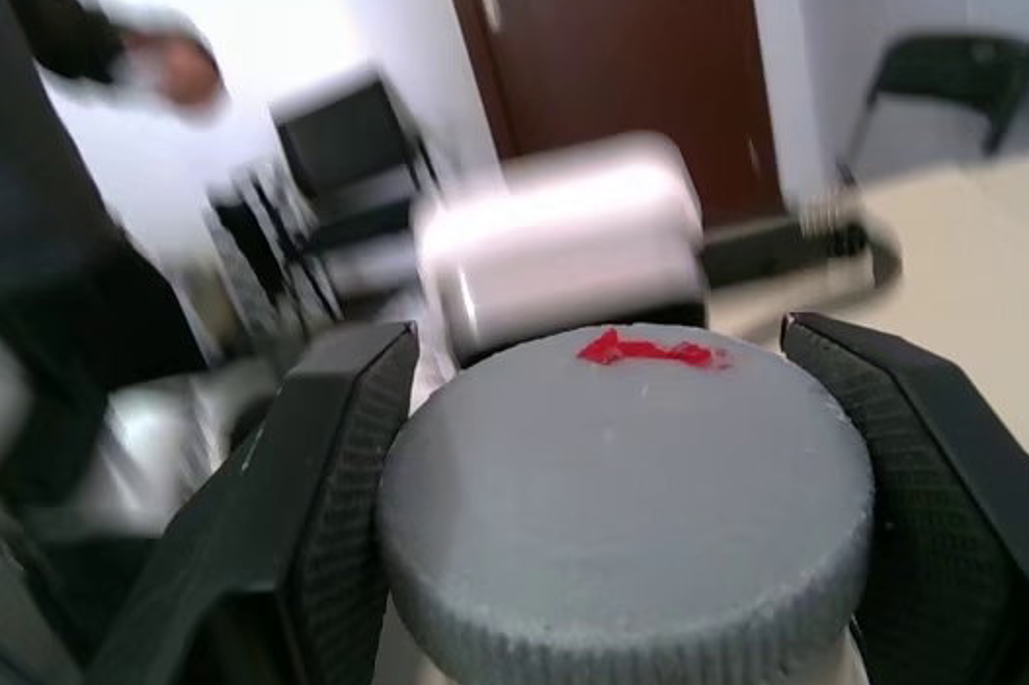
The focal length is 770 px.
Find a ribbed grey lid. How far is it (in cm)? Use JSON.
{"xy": [625, 541], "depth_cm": 6.8}
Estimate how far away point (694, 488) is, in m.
0.072
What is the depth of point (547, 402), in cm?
8.7
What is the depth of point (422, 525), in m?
0.072
